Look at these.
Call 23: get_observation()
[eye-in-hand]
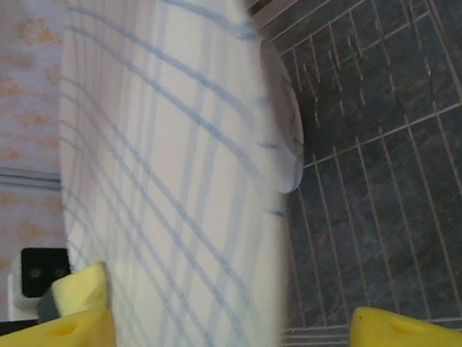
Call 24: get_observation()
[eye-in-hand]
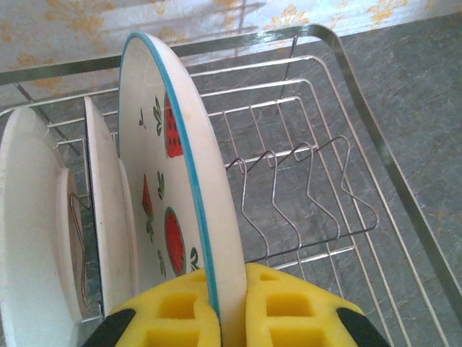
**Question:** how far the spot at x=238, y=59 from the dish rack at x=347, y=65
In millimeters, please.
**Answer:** 166 mm

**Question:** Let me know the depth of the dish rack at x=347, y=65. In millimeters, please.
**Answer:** 231 mm

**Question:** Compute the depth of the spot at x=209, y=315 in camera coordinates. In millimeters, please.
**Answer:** 61 mm

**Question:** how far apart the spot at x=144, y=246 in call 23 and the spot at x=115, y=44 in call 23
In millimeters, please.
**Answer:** 94 mm

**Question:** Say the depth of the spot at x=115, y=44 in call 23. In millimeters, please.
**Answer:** 186 mm

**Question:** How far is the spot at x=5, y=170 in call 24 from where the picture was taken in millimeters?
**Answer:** 121 mm

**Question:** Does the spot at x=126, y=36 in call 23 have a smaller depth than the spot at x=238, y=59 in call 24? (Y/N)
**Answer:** Y

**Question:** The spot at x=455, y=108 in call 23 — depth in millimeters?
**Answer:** 410 mm

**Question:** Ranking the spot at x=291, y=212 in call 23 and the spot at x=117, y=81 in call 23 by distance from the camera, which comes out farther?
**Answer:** The spot at x=291, y=212 in call 23

